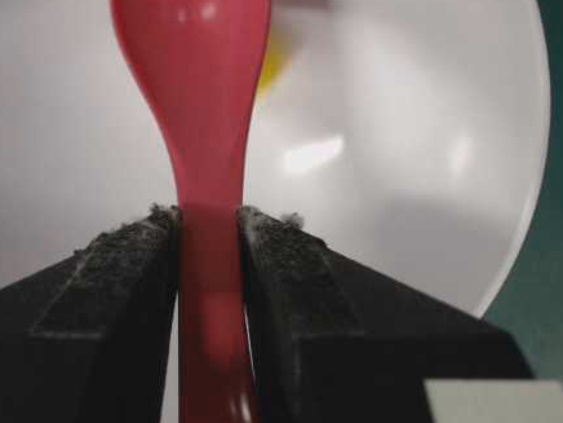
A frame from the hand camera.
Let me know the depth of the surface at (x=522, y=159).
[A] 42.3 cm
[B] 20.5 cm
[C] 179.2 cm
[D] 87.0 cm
B
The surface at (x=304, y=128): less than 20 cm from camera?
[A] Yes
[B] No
B
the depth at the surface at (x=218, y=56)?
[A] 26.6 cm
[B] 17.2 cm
B
